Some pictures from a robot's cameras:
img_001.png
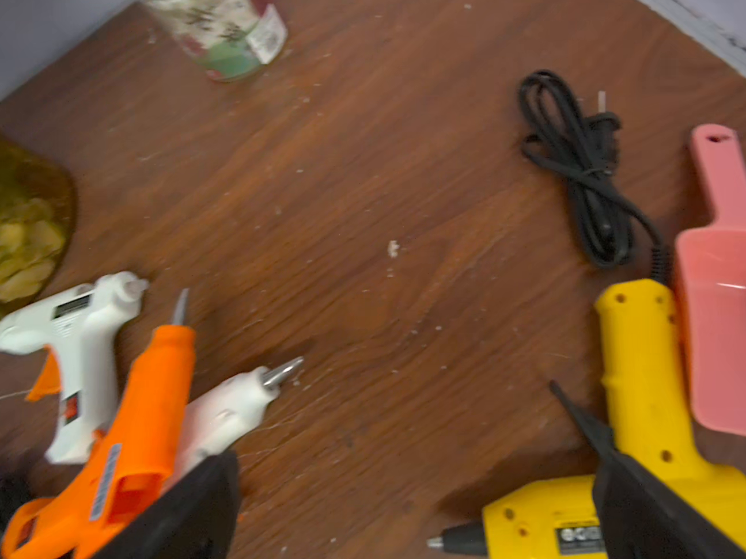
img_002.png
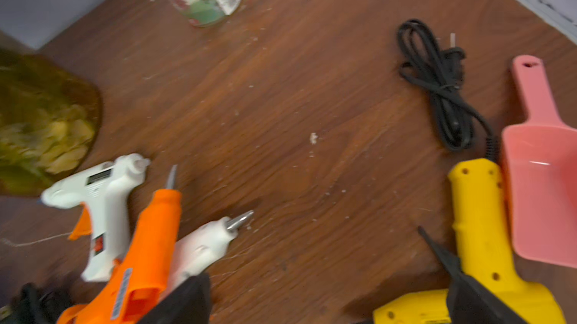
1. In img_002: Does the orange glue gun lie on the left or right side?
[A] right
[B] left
B
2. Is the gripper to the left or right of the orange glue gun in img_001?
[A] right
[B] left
A
